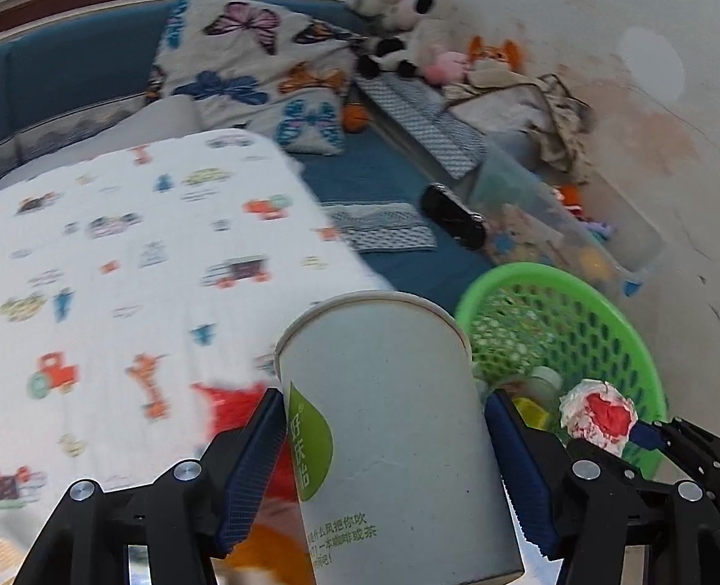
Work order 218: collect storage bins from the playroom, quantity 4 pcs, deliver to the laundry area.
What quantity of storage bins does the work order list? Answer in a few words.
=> 4 pcs
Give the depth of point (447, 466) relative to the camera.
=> From the viewpoint of this photo, point (447, 466) is 7.9 cm away.
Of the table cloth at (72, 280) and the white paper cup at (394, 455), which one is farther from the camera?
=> For the white paper cup at (394, 455) versus the table cloth at (72, 280), the deeper object is the table cloth.
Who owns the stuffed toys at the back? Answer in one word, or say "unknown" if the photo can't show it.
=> Unknown
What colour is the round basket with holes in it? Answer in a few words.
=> Bright green
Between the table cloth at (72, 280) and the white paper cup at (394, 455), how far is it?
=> distance from the white paper cup at (394, 455) to the table cloth at (72, 280) is roughly 30.8 cm
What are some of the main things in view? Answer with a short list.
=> Paper cup, basket, patterned cloth, butterfly pillows, stuffed toys, plastic bin
